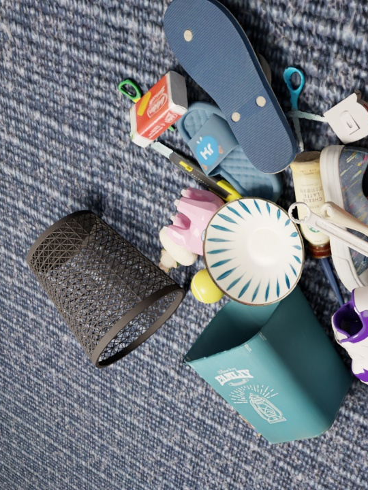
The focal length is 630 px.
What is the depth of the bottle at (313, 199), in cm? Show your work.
Edges: (304, 151), (316, 258)
Real size across the line of sight ~ 16.5 cm
Size in pixels = sqrt((316 - 304)**2 + (258 - 151)**2) = 108 px
Depth = focal length * real size / size in pixels = 630 * 16.5 / 108 = 96.2 cm
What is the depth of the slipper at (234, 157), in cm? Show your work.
Edges: (189, 106), (275, 201)
Real size across the line of sight ~ 20.5 cm
Size in pixels = sqrt((275 - 189)**2 + (201 - 106)**2) = 128 px
Depth = focal length * real size / size in pixels = 630 * 20.5 / 128 = 100.9 cm
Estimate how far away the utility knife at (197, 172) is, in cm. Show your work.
Edges: (155, 141), (237, 198)
Real size across the line of sight ~ 17.1 cm
Size in pixels = sqrt((237 - 155)**2 + (198 - 141)**2) = 100 px
Depth = focal length * real size / size in pixels = 630 * 17.1 / 100 = 107.7 cm
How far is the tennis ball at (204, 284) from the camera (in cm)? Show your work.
Edges: (196, 272), (217, 301)
Real size across the line of sight ~ 6.6 cm
Size in pixels = sqrt((217 - 196)**2 + (301 - 272)**2) = 36 px
Depth = focal length * real size / size in pixels = 630 * 6.6 / 36 = 115.5 cm
